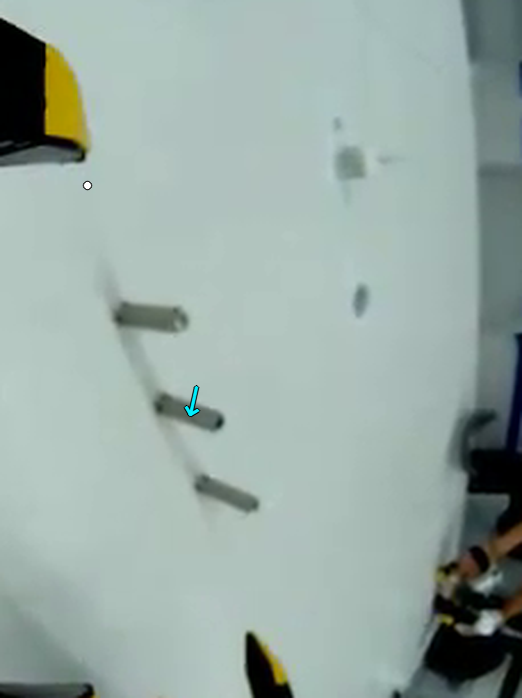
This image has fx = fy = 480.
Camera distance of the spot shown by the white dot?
about 27.0 centimetres

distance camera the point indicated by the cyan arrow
about 32.2 centimetres

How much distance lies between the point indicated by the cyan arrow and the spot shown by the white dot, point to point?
about 16.3 centimetres

